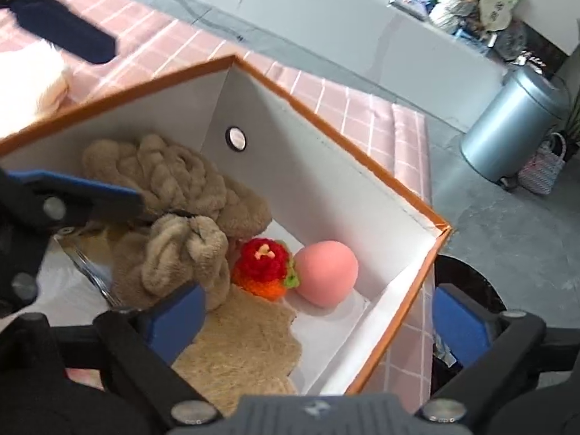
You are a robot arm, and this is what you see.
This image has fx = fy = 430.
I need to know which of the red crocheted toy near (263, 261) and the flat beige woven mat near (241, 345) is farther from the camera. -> That would be the red crocheted toy.
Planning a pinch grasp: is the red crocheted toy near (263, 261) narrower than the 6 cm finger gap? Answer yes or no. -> yes
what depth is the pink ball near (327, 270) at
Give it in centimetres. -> It's about 30.7 cm away.
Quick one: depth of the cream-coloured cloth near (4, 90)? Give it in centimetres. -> Somewhere near 31.6 cm.
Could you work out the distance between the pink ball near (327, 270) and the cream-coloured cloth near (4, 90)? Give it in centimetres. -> I get 34.3 cm.
